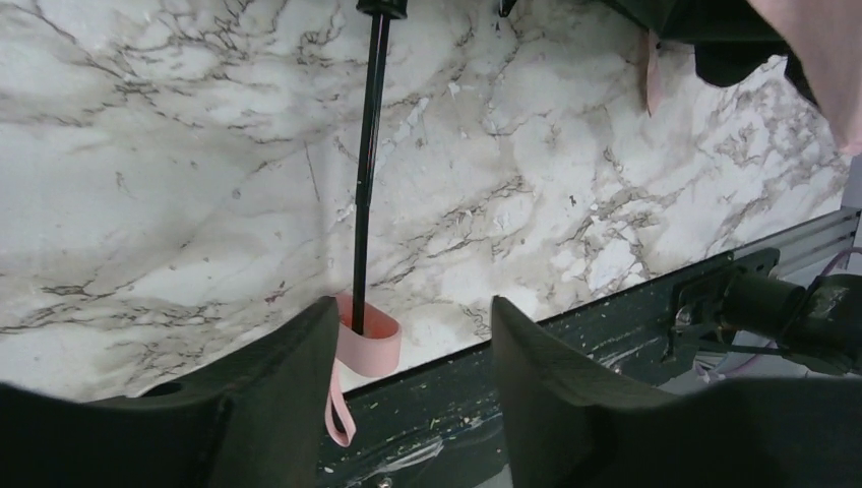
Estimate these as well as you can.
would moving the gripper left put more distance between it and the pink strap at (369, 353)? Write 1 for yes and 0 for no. 0
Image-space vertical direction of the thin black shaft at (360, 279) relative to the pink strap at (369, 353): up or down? up
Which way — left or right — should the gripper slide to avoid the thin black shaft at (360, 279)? right
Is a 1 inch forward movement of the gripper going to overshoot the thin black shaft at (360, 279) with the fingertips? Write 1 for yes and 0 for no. 0
